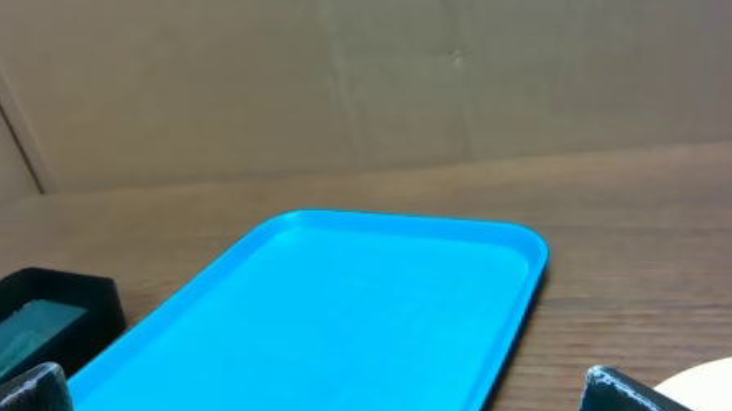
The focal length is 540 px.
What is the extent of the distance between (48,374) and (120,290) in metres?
0.511

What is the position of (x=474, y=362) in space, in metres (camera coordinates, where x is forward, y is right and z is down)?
(0.347, 0.068, 0.100)

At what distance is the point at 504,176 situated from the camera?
575mm

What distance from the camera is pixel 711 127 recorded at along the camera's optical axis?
0.533 m

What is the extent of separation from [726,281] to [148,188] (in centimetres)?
75.0

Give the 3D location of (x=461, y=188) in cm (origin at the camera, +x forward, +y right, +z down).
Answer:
(57.5, 10.0, -1.8)

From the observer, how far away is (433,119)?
62.7 cm

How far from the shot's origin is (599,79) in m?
0.548

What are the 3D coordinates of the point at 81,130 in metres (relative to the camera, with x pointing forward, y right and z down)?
(0.857, -0.478, -0.126)

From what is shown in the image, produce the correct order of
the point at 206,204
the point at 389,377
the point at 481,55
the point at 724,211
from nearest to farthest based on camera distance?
the point at 389,377 < the point at 724,211 < the point at 481,55 < the point at 206,204

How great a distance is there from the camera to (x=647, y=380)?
308 millimetres

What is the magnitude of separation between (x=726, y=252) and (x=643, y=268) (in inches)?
2.15

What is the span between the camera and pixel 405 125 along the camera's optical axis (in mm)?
644

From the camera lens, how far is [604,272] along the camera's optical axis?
400mm

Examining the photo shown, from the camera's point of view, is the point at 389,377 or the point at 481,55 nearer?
the point at 389,377

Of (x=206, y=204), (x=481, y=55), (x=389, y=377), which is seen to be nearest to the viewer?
(x=389, y=377)

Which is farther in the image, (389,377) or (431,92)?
(431,92)

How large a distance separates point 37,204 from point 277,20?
587 millimetres

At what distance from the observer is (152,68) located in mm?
742

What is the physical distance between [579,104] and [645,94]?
5.9 centimetres

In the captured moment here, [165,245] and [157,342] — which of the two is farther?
[165,245]

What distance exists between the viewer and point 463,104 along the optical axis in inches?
23.92

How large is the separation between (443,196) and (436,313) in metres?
0.194
